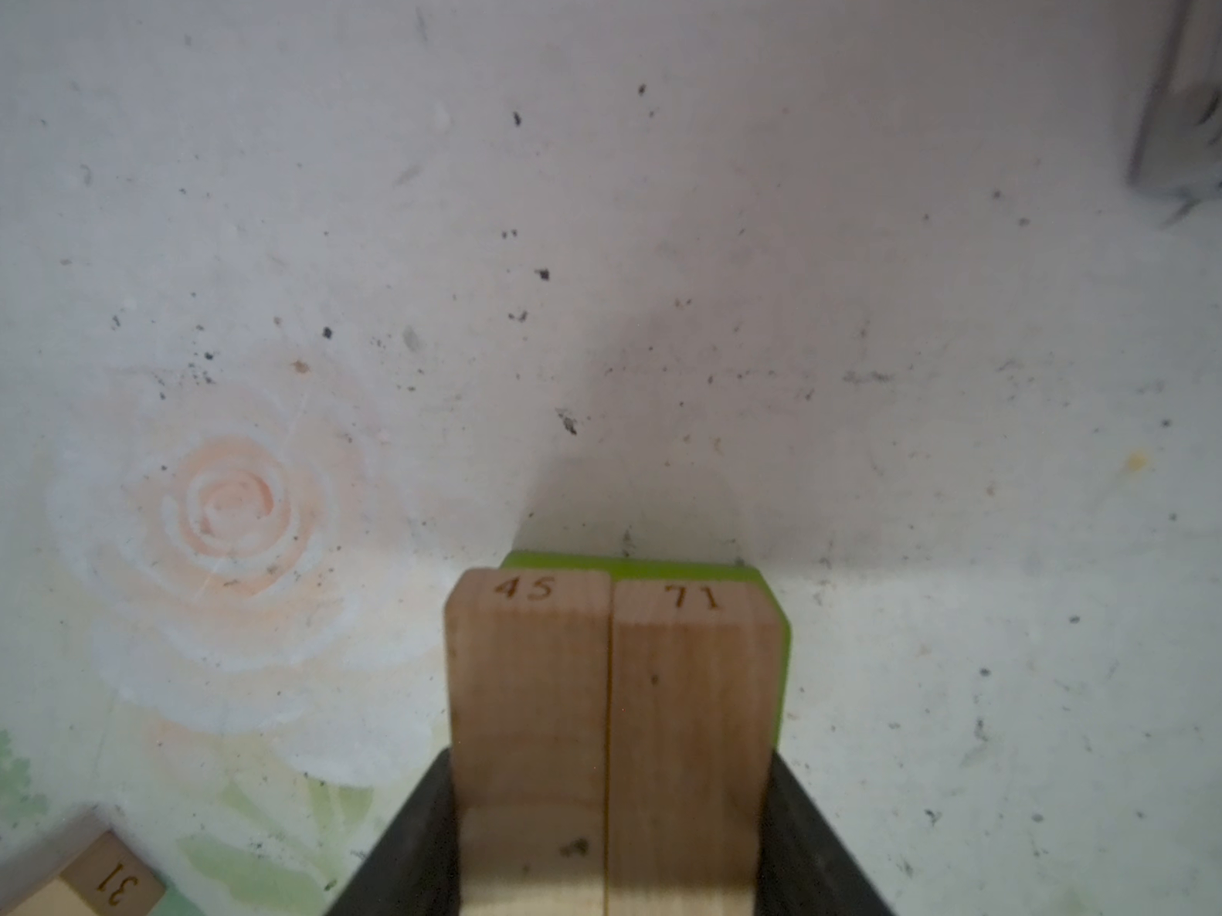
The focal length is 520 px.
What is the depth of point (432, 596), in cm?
13.2
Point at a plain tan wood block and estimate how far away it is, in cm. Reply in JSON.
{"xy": [697, 637], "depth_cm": 7.6}
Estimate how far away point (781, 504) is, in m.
0.123
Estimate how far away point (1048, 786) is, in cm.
13.5
